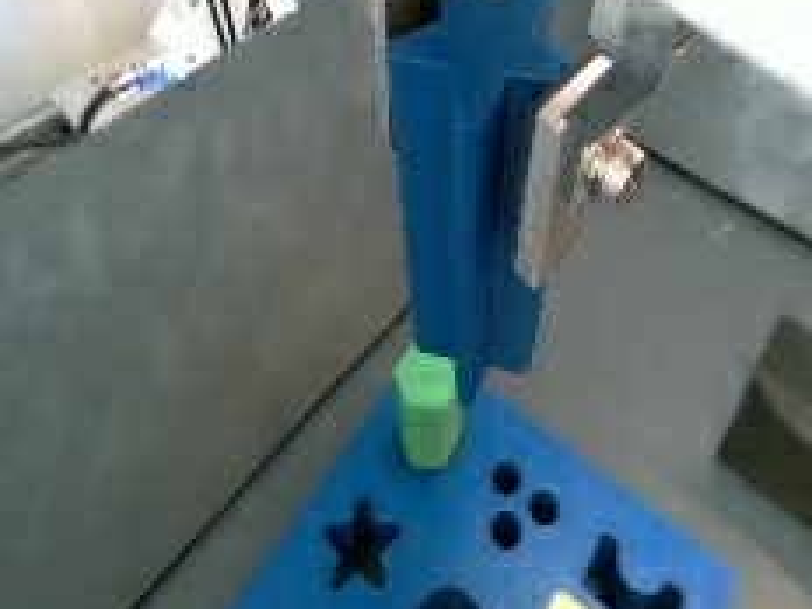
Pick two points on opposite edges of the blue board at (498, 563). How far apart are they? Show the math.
True span ≈ 26.4 cm
Edges: (267, 563), (719, 563)
Span in pixels = 719 − 267 = 452 px
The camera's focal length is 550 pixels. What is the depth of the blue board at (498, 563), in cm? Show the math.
Distance = focal length × true span ÷ span in pixels = 550 × 26.4 ÷ 452 = 32.1 cm
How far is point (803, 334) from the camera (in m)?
0.43
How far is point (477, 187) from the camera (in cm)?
12.9
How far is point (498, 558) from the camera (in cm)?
32.0
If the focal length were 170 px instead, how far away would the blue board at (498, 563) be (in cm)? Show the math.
Distance = focal length × true span ÷ span in pixels = 170 × 26.4 ÷ 452 = 9.9 cm
